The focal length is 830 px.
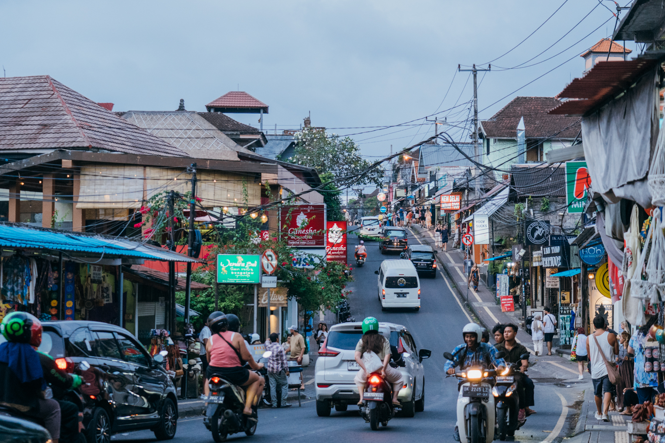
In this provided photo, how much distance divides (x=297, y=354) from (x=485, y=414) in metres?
11.9

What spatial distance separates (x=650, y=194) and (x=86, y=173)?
22892mm

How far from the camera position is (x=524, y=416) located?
13.5 meters

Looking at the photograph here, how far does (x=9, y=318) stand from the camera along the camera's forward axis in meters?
7.75

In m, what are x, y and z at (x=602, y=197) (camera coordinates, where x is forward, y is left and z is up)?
(9.98, -3.26, 0.29)

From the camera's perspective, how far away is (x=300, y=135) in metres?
63.9

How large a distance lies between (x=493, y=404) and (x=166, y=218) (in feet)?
54.9

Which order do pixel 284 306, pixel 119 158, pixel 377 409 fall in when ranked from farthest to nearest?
pixel 284 306 > pixel 119 158 > pixel 377 409

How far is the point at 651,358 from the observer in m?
10.4

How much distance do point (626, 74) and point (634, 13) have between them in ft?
17.6

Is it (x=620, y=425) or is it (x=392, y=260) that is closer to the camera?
(x=620, y=425)

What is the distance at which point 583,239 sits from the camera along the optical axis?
30.3 m

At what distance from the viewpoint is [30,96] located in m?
33.0

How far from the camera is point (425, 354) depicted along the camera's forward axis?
15783 mm

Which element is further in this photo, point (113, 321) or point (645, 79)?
point (113, 321)

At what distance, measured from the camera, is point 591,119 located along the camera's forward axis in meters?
9.65

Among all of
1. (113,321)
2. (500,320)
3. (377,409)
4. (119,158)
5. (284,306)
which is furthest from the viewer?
(500,320)

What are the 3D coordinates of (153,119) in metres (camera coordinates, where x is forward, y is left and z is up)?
(48.44, 10.41, 5.92)

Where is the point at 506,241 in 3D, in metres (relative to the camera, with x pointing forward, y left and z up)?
(54.75, -11.50, -1.36)

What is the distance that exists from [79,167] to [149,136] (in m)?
6.88

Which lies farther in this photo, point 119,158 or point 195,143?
point 195,143

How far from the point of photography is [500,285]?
46.9 metres

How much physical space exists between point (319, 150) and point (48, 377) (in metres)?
53.1
